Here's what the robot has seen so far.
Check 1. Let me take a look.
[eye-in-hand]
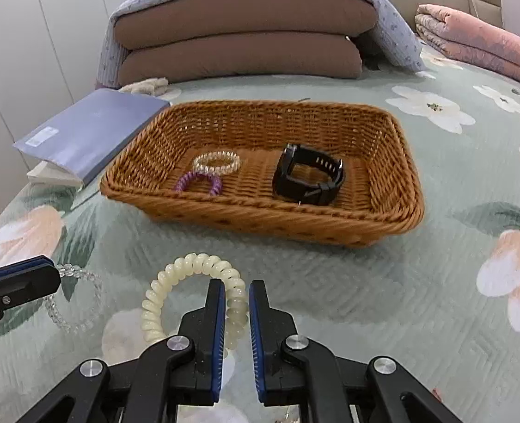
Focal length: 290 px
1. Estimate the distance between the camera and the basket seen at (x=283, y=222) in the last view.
193 mm
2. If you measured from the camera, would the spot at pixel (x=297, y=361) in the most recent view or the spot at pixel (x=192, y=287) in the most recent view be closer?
The spot at pixel (x=297, y=361) in the most recent view
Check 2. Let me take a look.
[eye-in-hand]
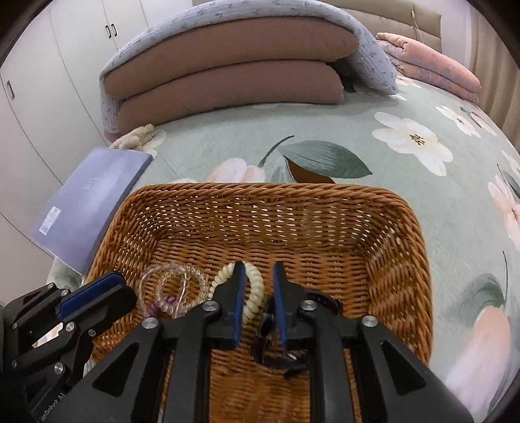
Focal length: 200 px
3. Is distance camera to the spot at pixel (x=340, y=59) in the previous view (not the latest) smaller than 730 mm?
Yep
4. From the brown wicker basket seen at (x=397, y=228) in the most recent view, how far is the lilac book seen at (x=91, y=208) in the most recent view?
409 mm
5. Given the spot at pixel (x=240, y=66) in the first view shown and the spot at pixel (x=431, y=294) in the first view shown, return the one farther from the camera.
The spot at pixel (x=240, y=66) in the first view shown
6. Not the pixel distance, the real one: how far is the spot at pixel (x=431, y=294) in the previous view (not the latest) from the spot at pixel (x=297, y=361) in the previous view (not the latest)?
182 mm
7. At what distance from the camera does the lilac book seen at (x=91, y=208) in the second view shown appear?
248 mm
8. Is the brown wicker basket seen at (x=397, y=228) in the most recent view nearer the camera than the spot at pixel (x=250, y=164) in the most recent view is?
Yep
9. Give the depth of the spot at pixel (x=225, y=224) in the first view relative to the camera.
243 mm
